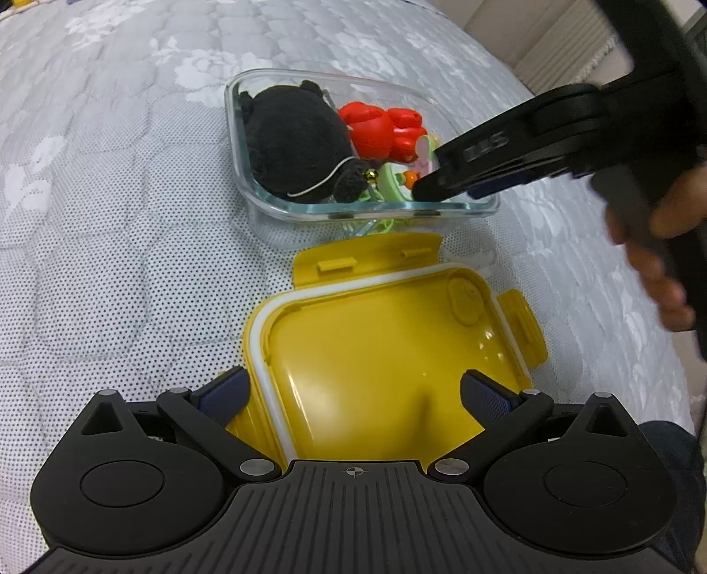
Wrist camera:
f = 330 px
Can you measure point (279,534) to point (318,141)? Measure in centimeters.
Around 18.2 centimeters.

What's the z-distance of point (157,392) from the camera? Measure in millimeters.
Around 134 millimeters.

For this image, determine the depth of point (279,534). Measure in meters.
Around 0.042 meters.

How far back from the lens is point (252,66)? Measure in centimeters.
Around 27.0 centimeters.

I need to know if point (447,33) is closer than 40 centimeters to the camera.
No.

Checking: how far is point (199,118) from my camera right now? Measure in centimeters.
Around 21.4 centimeters.

